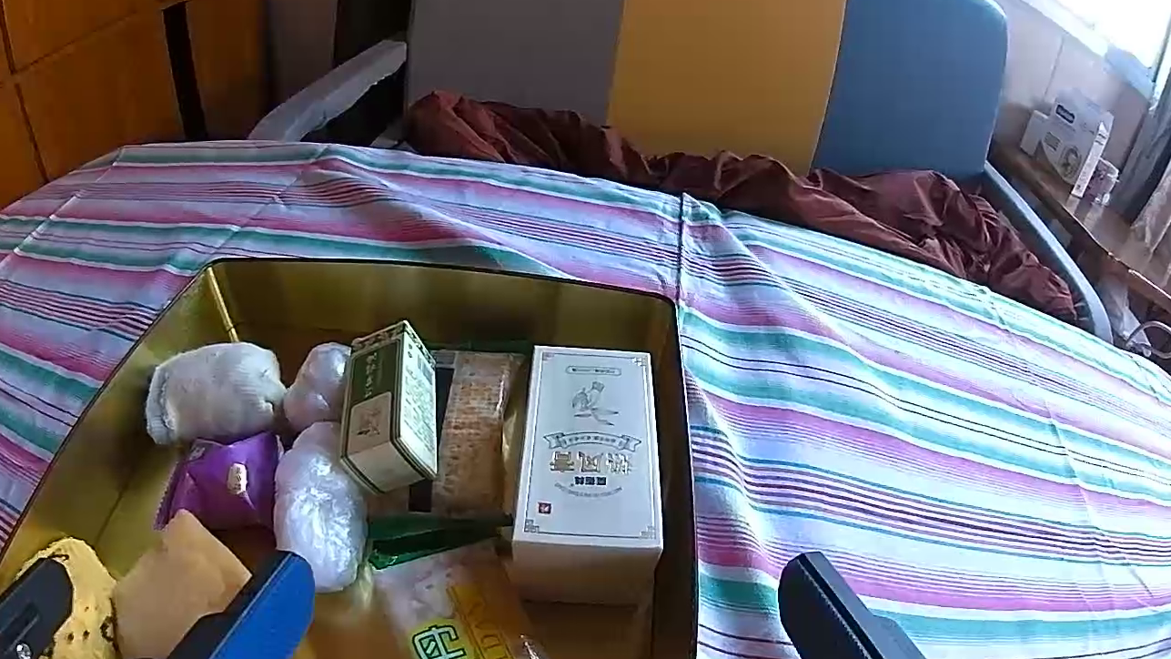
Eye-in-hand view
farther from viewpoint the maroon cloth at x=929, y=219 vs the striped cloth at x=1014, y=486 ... maroon cloth
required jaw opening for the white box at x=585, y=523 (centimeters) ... 5.0
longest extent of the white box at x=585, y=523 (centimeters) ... 10.4
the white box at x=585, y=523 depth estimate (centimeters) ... 18.6
